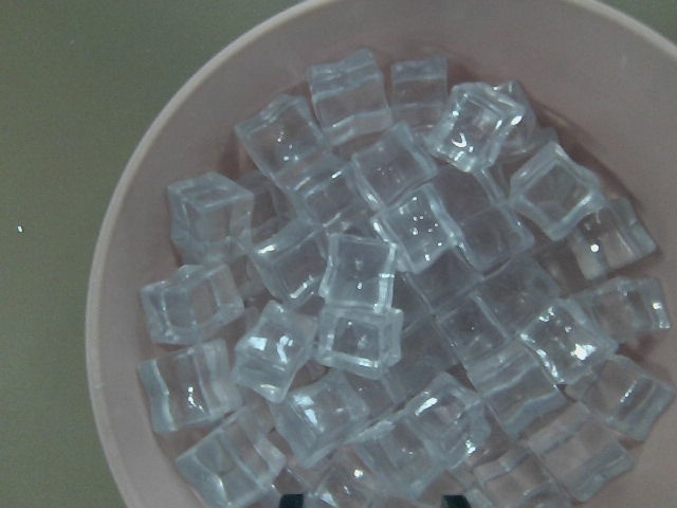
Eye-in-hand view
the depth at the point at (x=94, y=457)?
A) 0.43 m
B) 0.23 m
B
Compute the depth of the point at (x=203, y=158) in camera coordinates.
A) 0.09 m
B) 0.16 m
B
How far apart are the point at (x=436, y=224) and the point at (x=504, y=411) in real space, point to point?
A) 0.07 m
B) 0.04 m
A
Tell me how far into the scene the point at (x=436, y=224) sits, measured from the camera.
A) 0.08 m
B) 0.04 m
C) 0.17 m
C
